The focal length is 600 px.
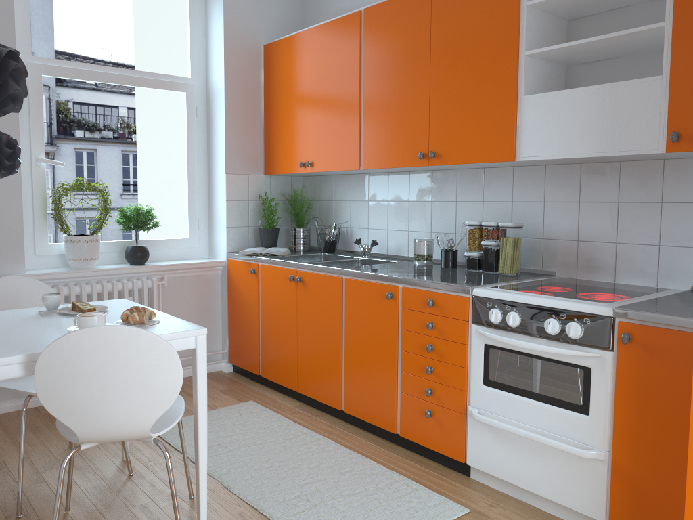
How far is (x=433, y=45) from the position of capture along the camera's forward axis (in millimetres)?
3072

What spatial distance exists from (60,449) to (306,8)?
338 centimetres

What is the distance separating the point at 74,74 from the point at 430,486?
3156 millimetres

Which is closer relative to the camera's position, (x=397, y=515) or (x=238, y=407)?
(x=397, y=515)

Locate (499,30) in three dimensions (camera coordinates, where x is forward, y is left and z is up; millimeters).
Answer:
(2764, -786, 1025)

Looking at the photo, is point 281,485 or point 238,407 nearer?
point 281,485

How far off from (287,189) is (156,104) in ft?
3.63

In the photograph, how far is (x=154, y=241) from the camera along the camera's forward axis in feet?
13.6

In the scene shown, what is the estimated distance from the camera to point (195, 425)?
2205 millimetres

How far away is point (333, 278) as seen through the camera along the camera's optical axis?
10.9 ft

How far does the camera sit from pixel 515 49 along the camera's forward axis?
2.70 meters

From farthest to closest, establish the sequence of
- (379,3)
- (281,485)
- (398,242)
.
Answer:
(398,242) > (379,3) > (281,485)

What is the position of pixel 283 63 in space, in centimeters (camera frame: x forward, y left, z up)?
(411, 31, 130)

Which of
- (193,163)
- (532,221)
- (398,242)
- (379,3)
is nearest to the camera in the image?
(532,221)

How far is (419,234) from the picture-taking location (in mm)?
3702

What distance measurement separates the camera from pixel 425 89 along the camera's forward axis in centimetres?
313

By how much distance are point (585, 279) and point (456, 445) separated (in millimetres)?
979

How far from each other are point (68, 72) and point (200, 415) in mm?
2571

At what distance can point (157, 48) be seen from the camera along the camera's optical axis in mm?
4111

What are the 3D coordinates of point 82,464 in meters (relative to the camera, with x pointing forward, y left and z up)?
(2.80, 1.15, -0.99)

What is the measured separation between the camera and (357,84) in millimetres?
3534

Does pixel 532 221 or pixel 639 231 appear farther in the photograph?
pixel 532 221

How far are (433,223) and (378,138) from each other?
0.61 m
